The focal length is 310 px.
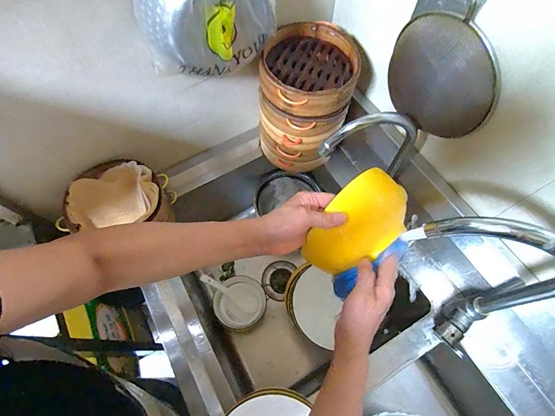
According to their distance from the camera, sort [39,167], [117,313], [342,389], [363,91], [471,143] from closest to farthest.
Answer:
[342,389] → [471,143] → [39,167] → [363,91] → [117,313]

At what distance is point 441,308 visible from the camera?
607mm

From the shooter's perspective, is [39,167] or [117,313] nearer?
[39,167]

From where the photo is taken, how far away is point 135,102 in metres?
0.556

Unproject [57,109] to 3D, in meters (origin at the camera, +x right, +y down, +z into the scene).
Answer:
(-0.356, -0.159, 0.495)

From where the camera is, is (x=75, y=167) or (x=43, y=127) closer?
(x=43, y=127)

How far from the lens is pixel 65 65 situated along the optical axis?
450 millimetres

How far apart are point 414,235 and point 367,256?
0.071 meters

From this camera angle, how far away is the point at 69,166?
580 mm

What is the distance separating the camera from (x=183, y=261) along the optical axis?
397 mm

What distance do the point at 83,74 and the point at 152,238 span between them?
0.297 metres

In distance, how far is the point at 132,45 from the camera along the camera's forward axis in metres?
0.468

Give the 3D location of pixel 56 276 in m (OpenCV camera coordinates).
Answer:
(-0.219, 0.068, 0.302)

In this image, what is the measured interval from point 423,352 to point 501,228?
0.343 meters

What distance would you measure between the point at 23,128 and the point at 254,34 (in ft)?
1.310

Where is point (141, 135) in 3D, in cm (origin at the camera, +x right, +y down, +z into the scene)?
(-27.7, -14.7, 62.3)

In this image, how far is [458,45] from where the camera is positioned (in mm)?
403

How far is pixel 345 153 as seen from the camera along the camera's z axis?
759 mm

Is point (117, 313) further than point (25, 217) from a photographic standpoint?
Yes

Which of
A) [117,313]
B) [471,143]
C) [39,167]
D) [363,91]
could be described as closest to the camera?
[471,143]

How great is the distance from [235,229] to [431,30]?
1.286ft

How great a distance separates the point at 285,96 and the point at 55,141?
40.9cm

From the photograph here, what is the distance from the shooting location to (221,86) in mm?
628
